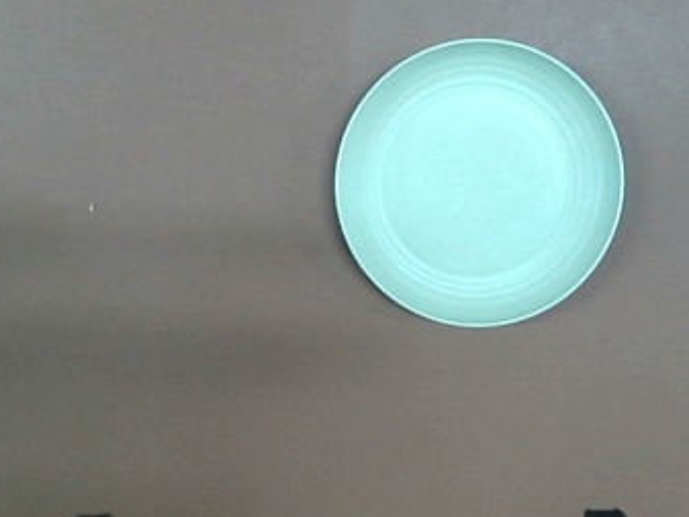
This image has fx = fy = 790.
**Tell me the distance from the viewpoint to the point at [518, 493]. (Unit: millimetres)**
The point at [518, 493] sits about 667 millimetres away.

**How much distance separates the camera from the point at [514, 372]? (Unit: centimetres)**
The camera is 65 centimetres from the point at [514, 372].

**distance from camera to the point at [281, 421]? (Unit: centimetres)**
68 centimetres.

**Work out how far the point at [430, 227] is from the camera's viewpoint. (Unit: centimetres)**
63 centimetres or so.

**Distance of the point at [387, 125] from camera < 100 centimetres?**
Yep.

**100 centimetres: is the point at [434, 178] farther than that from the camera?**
Nope.

